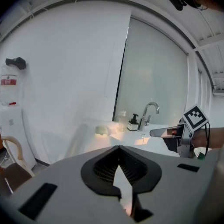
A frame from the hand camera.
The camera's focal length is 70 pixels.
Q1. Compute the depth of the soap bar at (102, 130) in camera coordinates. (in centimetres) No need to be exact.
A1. approximately 46cm

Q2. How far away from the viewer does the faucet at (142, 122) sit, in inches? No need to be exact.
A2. approximately 21in

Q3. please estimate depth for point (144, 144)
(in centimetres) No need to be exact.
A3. approximately 51cm

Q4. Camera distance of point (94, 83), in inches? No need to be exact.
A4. approximately 19in

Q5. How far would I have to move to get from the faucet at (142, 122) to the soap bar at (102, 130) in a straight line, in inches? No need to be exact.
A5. approximately 14in

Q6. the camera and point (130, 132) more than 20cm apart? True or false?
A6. true

